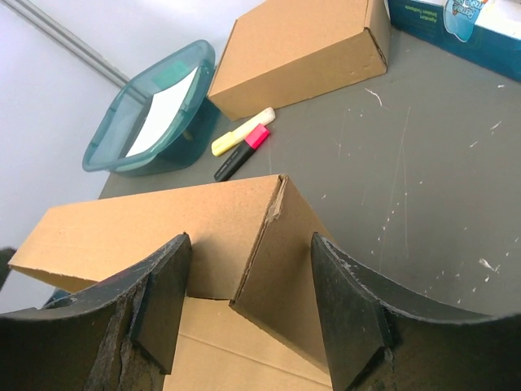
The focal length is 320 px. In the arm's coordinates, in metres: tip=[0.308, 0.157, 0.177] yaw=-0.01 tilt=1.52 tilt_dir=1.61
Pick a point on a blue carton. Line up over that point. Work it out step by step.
Blue carton: at (480, 30)
Spot straight below the gripper: (252, 241)
Gap right in the image ≈ 0.154 m
Gap up in the image ≈ 0.211 m
Image right, in the arm's axes = (cos(yaw), sin(yaw)) = (cos(-0.01), sin(-0.01)) = (1.000, -0.010)
Image up, in the arm's axes = (-sin(yaw), cos(yaw)) = (0.010, 1.000)
Move = gap right × image right + gap up × image up = 0.154 × (1.000, -0.010) + 0.211 × (0.010, 1.000) = (0.156, 0.209) m
New position = tip + move = (0.308, 0.157) + (0.156, 0.209) = (0.464, 0.366) m
Length of the move = √(0.156² + 0.209²) = 0.261 m
Lined up before moving (within 0.02 m)? 0.261 ≥ 0.02, so no
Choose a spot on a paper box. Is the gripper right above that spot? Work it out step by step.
Paper box: at (294, 50)
Spot straight below the gripper: (252, 241)
Gap right in the image ≈ -0.013 m (measured in the arm's xy plane; from this camera angle, the point appears right of the landing spot)
Gap up in the image ≈ 0.315 m
Image right, in the arm's axes = (cos(yaw), sin(yaw)) = (cos(-0.01), sin(-0.01)) = (1.000, -0.010)
Image up, in the arm's axes = (-sin(yaw), cos(yaw)) = (0.010, 1.000)
Move = gap right × image right + gap up × image up = -0.013 × (1.000, -0.010) + 0.315 × (0.010, 1.000) = (-0.010, 0.315) m
New position = tip + move = (0.308, 0.157) + (-0.010, 0.315) = (0.298, 0.472) m
Length of the move = √((-0.010)² + 0.315²) = 0.315 m
Lined up (within 0.02 m)? 0.315 ≥ 0.02, so no
